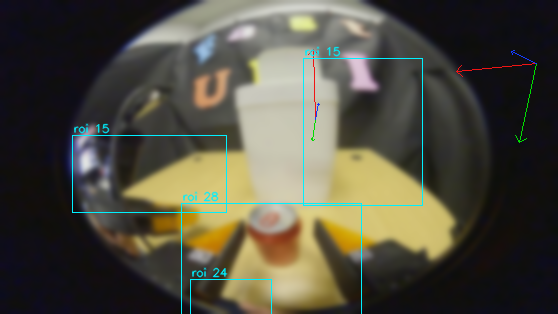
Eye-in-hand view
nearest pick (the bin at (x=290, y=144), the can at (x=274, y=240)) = can
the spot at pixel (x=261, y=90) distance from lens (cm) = 21.2
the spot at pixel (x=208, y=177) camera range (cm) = 49.4
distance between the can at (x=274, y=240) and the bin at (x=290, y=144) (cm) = 18.2
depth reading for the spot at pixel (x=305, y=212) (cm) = 29.7
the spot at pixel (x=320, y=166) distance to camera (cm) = 26.3
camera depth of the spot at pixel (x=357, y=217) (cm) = 24.5
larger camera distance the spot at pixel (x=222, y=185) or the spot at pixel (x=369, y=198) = spot at pixel (x=222, y=185)
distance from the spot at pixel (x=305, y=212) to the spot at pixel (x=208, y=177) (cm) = 39.9
